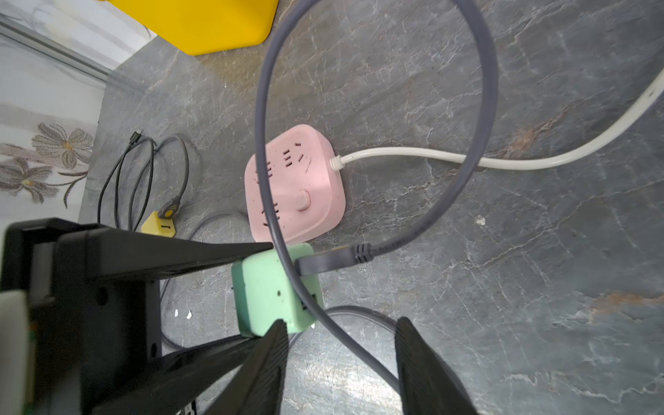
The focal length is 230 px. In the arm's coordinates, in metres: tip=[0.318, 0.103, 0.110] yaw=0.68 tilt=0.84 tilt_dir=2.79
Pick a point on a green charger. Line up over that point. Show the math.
Green charger: pixel (268, 301)
Spot straight below the gripper: (401, 300)
Error right in the image ≈ -0.037 m
Error up in the image ≈ 0.010 m
Image right, in the arm's axes = (cos(yaw), sin(yaw)) = (cos(0.68), sin(0.68)) = (0.778, 0.629)
Image up, in the arm's axes = (-sin(yaw), cos(yaw)) = (-0.629, 0.778)
Move = error right × image right + error up × image up = -0.037 × (0.778, 0.629) + 0.010 × (-0.629, 0.778) = (-0.035, -0.015) m
Target = tip + move = (0.318, 0.103) + (-0.035, -0.015) = (0.283, 0.088) m
Length of the move = √((-0.035)² + (-0.015)²) = 0.038 m
Lined up before the move (within 0.02 m)? 0.038 ≥ 0.02, so no
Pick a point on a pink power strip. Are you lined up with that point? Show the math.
Pink power strip: pixel (305, 183)
Spot straight below the gripper: (401, 300)
Error right in the image ≈ -0.070 m
Error up in the image ≈ 0.089 m
Image right, in the arm's axes = (cos(yaw), sin(yaw)) = (cos(0.68), sin(0.68)) = (0.778, 0.629)
Image up, in the arm's axes = (-sin(yaw), cos(yaw)) = (-0.629, 0.778)
Move = error right × image right + error up × image up = -0.070 × (0.778, 0.629) + 0.089 × (-0.629, 0.778) = (-0.110, 0.025) m
Target = tip + move = (0.318, 0.103) + (-0.110, 0.025) = (0.208, 0.128) m
Length of the move = √((-0.110)² + 0.025²) = 0.113 m
Lined up (within 0.02 m)? 0.113 ≥ 0.02, so no
